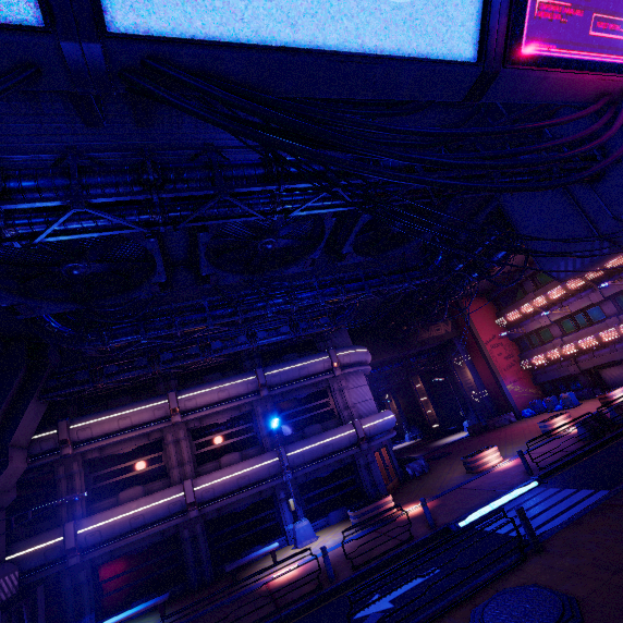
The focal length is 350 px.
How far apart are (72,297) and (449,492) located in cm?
1885

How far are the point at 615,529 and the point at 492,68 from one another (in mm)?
11266

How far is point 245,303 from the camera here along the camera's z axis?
15755mm

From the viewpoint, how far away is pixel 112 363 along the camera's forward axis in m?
17.4

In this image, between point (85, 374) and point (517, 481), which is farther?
point (85, 374)

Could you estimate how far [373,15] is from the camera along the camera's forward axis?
399cm

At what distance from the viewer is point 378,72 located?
4259 mm

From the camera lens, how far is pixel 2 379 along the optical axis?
590 inches

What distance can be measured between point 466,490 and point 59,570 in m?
18.7

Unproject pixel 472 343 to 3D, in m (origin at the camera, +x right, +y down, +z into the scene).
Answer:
(16.55, 3.27, 35.55)

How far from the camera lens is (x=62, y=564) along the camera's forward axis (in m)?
16.0

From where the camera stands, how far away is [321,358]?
22.5 meters

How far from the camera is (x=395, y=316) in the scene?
2977cm

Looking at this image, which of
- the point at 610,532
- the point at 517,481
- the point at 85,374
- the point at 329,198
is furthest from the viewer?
the point at 85,374

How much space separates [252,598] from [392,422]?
12703 mm

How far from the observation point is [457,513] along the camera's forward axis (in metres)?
14.3

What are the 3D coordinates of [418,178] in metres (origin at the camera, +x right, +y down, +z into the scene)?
(1.19, -1.48, 3.80)

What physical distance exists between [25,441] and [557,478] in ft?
75.5

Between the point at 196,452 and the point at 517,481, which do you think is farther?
the point at 196,452

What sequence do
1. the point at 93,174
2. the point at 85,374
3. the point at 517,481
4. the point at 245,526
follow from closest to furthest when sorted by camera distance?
the point at 93,174 < the point at 517,481 < the point at 85,374 < the point at 245,526

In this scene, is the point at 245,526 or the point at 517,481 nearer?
the point at 517,481

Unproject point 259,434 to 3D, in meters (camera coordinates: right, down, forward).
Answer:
(-3.02, 7.19, 20.83)

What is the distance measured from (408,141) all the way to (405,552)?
1364 centimetres
